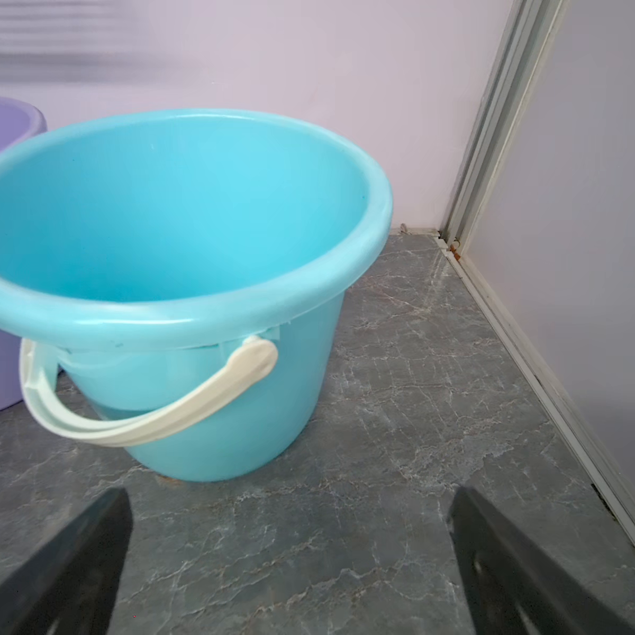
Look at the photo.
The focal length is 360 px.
how should u move the fingers to reach the white handle (side, height, depth) left 1.8 cm, up 1.3 cm, forward 4.8 cm
